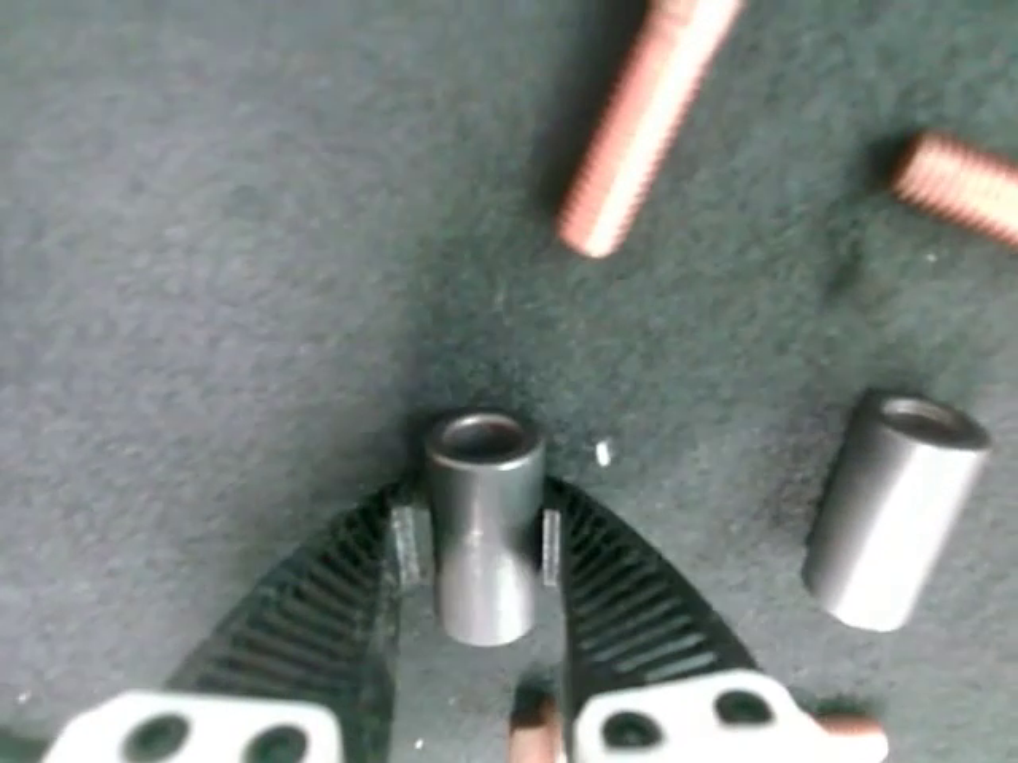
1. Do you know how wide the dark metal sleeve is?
roughly 17 mm
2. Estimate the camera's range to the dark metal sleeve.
roughly 107 mm
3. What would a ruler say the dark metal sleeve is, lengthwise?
roughly 39 mm
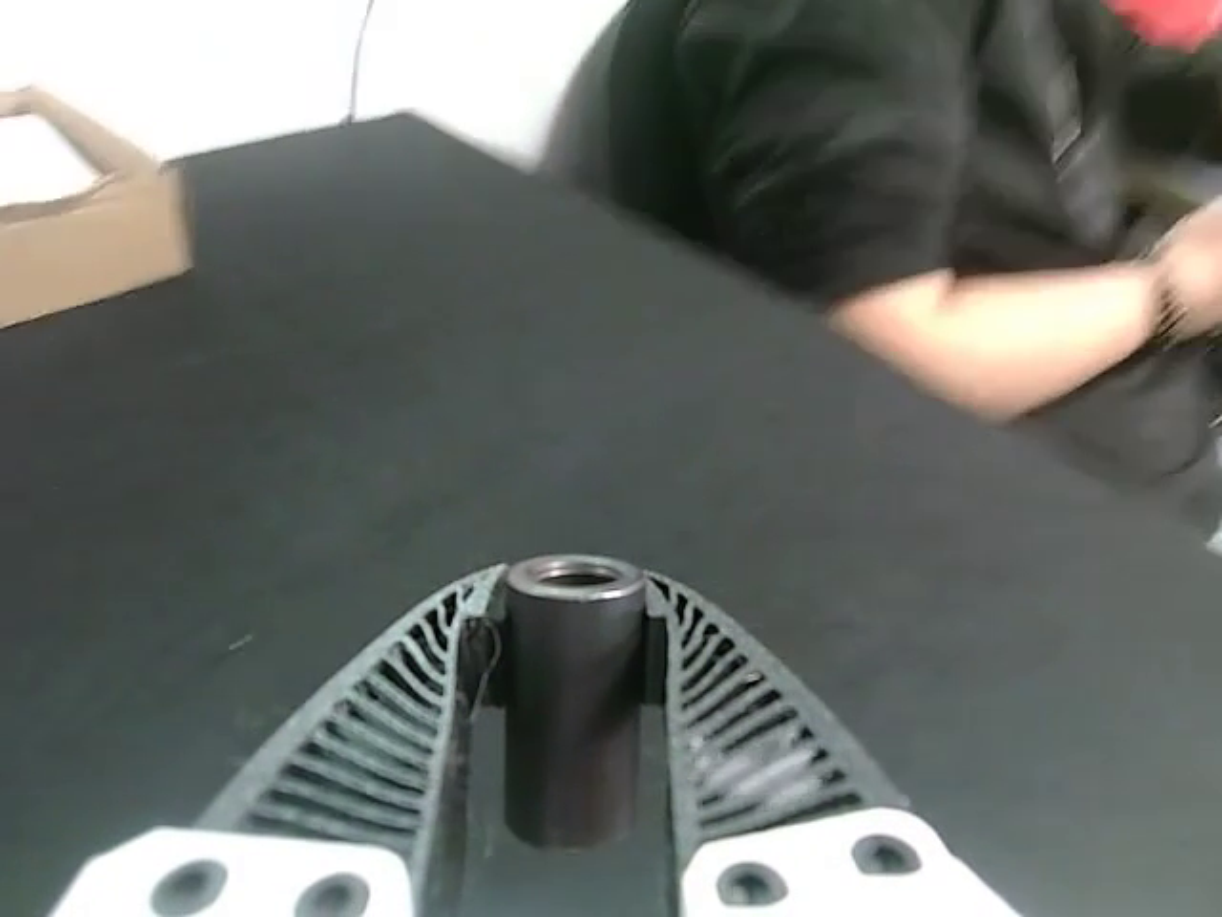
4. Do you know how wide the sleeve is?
roughly 20 mm
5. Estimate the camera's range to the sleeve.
roughly 120 mm
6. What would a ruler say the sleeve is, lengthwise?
roughly 42 mm
